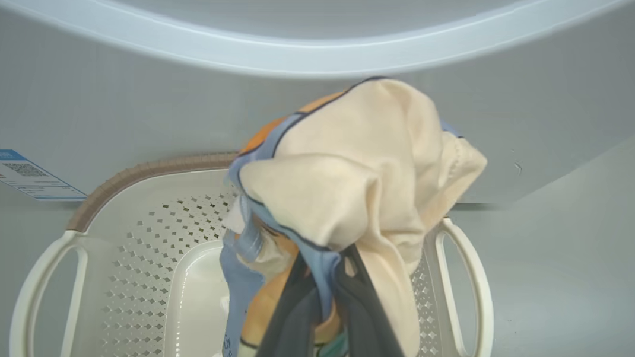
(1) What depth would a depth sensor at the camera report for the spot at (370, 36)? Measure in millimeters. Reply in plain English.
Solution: Maybe 180mm.
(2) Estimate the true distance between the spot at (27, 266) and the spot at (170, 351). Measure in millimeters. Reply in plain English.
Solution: Around 162mm.
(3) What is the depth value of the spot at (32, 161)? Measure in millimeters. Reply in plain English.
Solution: 250mm or so.
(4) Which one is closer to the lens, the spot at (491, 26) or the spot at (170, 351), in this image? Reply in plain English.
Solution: The spot at (491, 26) is closer to the camera.
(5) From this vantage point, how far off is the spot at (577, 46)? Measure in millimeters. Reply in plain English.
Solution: Maybe 173mm.
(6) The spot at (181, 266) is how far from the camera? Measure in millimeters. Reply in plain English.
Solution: The spot at (181, 266) sits about 297mm away.
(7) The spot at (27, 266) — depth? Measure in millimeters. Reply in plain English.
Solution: Estimated at 270mm.
